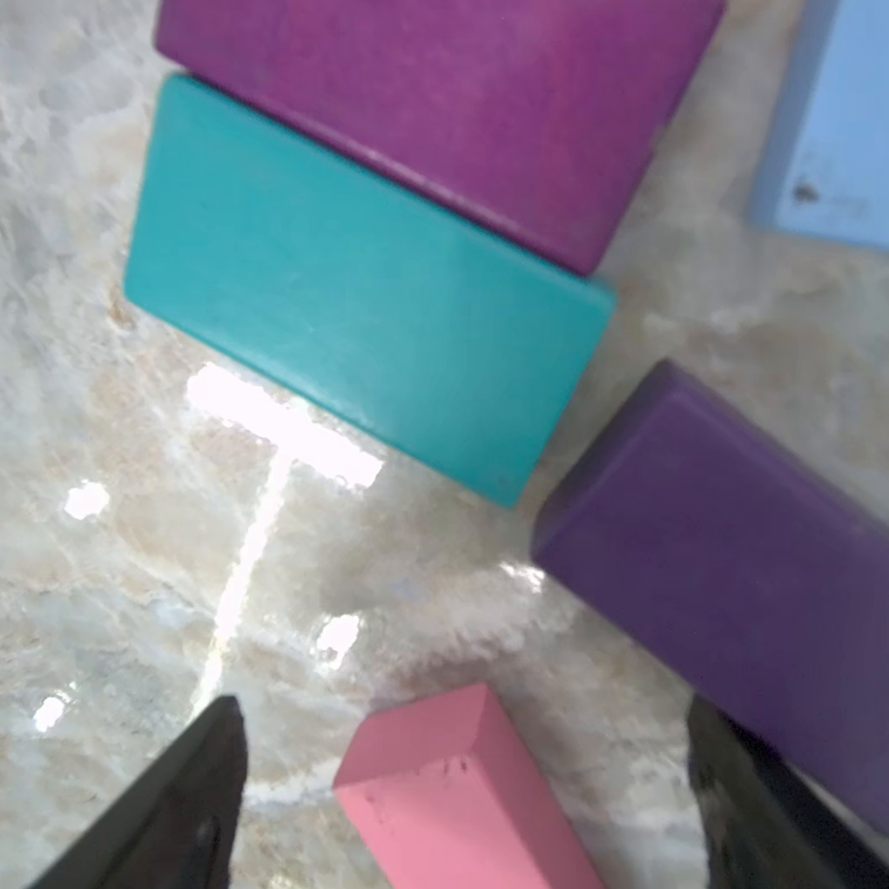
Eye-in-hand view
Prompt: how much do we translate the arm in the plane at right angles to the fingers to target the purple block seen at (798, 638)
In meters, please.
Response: 0.040 meters to the right and 0.029 meters up

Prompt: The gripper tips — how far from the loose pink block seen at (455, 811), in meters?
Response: approximately 0.014 meters

